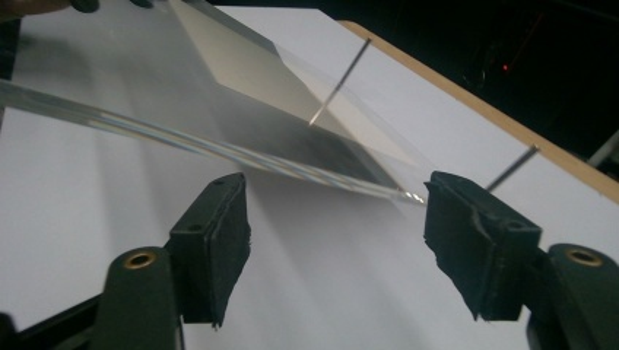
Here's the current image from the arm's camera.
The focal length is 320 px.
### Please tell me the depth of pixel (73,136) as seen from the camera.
25.4 cm

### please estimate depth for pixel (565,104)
150.3 cm

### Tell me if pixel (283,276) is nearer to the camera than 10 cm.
No

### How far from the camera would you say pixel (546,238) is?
26.9 cm

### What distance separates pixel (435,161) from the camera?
32.5 cm

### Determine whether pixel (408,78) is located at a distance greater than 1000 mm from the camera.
No

